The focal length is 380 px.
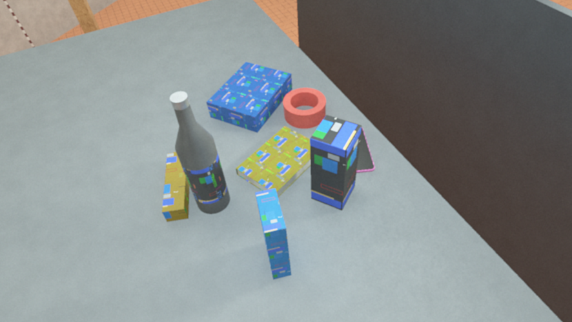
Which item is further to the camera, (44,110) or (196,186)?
(44,110)

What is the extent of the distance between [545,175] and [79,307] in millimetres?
1028

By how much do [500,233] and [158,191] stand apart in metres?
0.932

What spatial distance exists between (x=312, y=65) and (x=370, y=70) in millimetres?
286

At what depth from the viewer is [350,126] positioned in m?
0.740

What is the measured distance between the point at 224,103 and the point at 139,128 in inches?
10.01

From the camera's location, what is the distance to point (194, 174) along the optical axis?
75.6cm

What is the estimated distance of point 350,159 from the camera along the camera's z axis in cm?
74.8

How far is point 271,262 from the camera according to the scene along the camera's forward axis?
27.35 inches

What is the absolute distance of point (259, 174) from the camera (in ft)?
2.938

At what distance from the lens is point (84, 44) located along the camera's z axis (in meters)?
1.392

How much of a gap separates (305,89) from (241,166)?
11.86 inches

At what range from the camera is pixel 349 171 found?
0.778m

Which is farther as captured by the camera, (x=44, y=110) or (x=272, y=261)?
(x=44, y=110)

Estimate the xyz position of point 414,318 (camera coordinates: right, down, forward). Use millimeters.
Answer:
(227, 280, 681)

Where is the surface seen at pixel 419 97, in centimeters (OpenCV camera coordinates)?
(41.5, -19.7, 119.4)

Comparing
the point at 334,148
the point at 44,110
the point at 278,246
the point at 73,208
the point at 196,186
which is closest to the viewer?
the point at 278,246

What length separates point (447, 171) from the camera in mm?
1198

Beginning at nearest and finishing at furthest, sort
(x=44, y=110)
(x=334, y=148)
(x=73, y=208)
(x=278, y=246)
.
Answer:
(x=278, y=246)
(x=334, y=148)
(x=73, y=208)
(x=44, y=110)

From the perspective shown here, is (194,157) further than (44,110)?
No

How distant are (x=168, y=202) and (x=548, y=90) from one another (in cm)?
83.7

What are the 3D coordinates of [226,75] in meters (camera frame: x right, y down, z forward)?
(-0.188, -0.268, 1.207)

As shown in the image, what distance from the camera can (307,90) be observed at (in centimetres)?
105.5
